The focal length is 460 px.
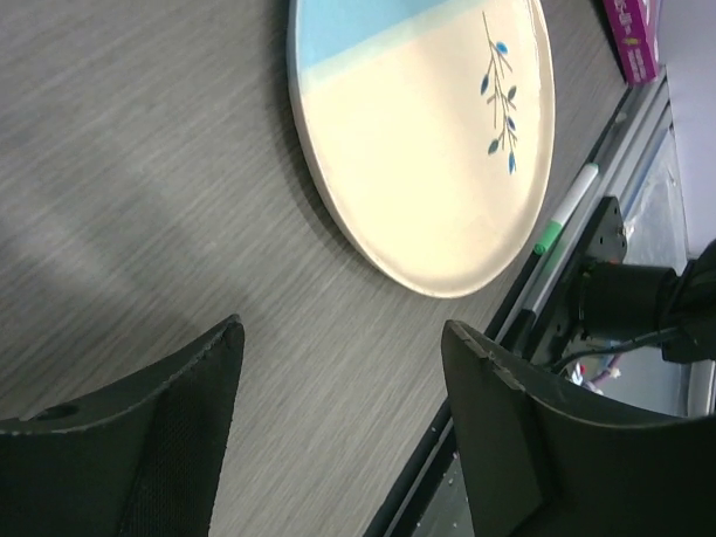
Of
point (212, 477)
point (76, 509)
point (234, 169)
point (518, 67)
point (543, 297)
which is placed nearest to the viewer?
point (76, 509)

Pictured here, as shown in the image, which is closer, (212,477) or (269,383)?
(212,477)

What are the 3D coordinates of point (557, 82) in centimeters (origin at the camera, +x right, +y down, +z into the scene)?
(14.7, -13.7, 33.8)

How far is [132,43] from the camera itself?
0.463ft

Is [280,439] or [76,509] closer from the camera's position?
[76,509]

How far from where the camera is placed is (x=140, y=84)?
5.66 inches

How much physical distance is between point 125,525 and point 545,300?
12.82 inches

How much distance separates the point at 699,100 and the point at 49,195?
637 millimetres

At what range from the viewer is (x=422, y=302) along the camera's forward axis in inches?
9.73

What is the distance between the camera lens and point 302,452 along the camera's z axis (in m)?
0.198

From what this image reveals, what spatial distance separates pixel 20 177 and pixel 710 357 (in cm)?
37.1

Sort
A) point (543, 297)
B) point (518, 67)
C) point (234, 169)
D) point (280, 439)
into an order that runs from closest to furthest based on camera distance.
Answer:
point (234, 169) → point (280, 439) → point (518, 67) → point (543, 297)

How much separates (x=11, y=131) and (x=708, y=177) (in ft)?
2.292

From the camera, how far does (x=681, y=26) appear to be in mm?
479

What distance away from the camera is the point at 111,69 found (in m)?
0.138

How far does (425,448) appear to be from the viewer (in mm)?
265

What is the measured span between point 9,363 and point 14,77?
0.077m

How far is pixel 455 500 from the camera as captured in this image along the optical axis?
0.282 metres

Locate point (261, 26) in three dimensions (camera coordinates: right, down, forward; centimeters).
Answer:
(-3.6, -9.0, 17.1)

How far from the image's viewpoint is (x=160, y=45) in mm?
147

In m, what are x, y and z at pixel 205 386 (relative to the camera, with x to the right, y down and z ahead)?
(-0.036, 0.028, 0.108)

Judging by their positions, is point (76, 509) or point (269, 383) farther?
point (269, 383)

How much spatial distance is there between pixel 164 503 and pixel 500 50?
0.277 meters
